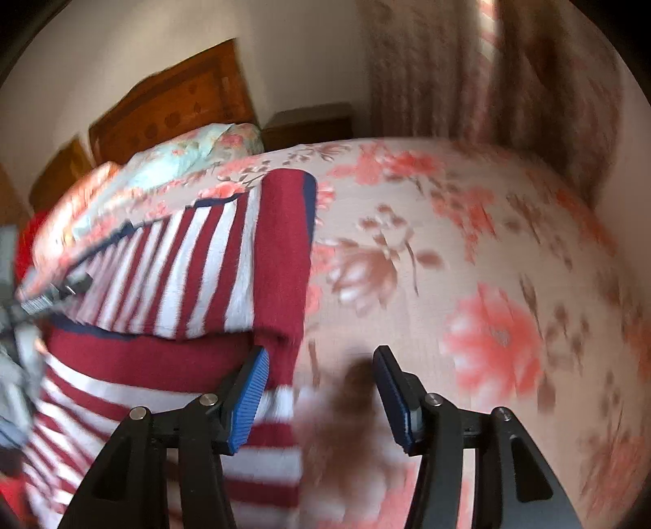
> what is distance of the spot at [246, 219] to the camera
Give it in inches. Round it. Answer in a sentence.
Its depth is about 8 inches.
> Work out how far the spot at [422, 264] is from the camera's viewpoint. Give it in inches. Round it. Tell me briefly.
Estimated at 6 inches.
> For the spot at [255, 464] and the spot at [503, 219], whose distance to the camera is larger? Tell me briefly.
the spot at [503, 219]
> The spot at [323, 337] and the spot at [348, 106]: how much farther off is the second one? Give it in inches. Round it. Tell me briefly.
Looks like 42 inches.
